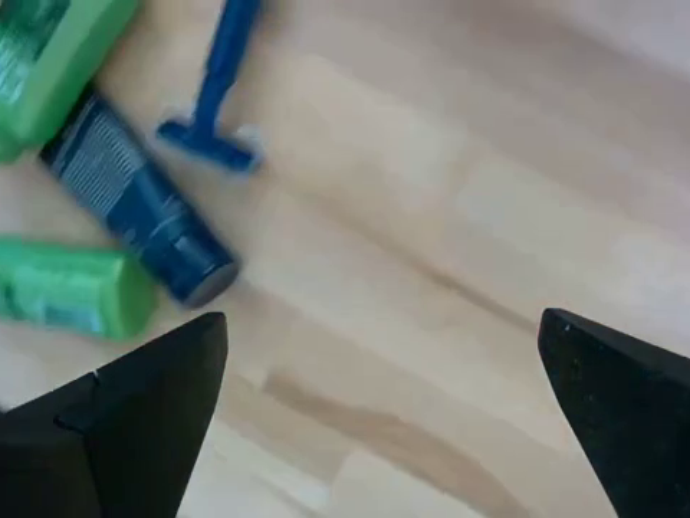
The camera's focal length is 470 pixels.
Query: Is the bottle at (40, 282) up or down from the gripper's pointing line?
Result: Move down.
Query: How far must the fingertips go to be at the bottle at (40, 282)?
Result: Looks like 15.9 centimeters.
